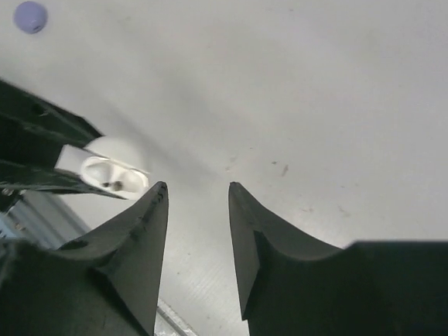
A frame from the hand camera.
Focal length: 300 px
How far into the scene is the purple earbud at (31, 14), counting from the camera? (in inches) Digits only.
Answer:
18.4
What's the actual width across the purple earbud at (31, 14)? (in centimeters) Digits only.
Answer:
4.9
